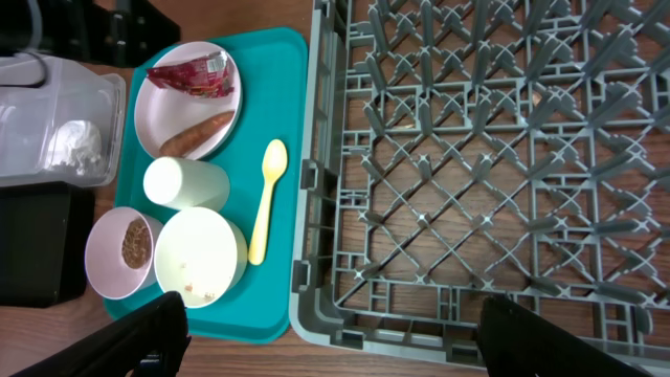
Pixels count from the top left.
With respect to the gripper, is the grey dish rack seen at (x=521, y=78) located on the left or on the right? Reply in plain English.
I'm going with right.

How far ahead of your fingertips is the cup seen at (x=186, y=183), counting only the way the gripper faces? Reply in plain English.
About 28 cm, forward only.

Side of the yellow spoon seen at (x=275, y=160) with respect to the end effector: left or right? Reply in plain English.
Left, judging by the image.

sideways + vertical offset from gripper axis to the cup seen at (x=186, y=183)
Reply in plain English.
In the gripper's own frame, pointing the fingers straight at the cup seen at (x=186, y=183) calls for a shift of 17 cm to the left and 9 cm down.

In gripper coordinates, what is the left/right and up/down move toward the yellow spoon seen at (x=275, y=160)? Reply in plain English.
Move the gripper 7 cm to the left and 8 cm down.

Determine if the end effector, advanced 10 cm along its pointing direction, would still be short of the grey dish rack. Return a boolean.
true

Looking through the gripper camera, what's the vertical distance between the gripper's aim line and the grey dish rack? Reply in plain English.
Approximately 3 cm up.

